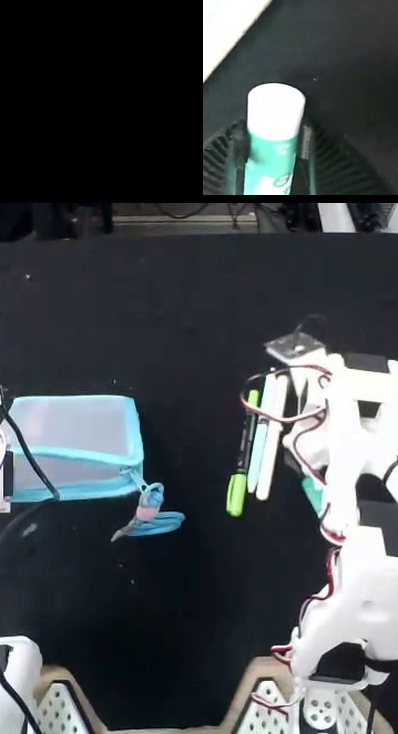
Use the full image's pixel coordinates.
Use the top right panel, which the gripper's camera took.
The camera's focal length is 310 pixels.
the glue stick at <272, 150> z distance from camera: 122 millimeters
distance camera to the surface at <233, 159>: 108 millimeters
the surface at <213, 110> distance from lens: 138 millimeters
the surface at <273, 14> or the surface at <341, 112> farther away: The surface at <341, 112>
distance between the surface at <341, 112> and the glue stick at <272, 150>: 36 millimeters
